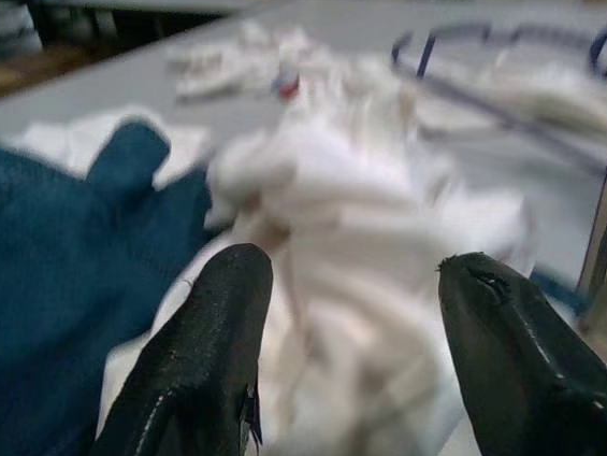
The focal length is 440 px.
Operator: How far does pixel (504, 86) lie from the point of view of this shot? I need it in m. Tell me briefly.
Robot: In this image, the depth of pixel (504, 86) is roughly 0.44 meters.
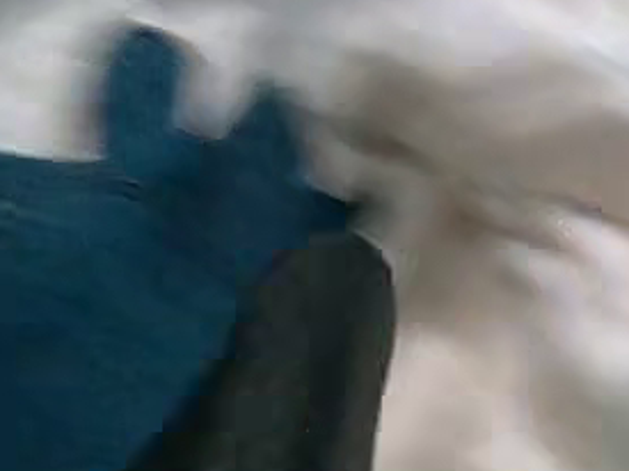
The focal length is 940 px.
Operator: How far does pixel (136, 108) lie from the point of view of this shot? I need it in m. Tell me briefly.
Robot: In this image, the depth of pixel (136, 108) is roughly 0.34 meters.
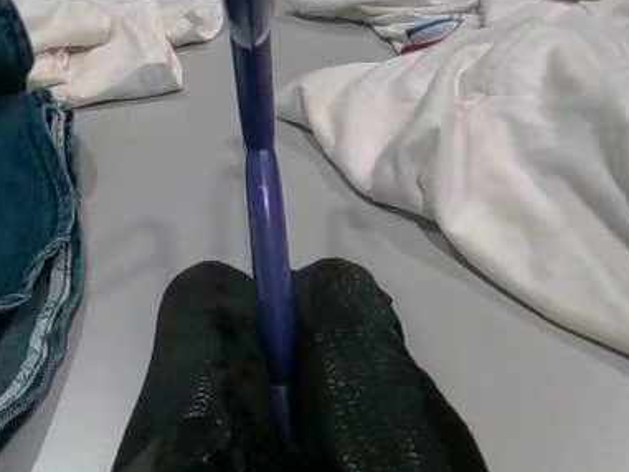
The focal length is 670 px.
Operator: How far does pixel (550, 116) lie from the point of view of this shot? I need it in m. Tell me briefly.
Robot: In this image, the depth of pixel (550, 116) is roughly 0.28 meters.
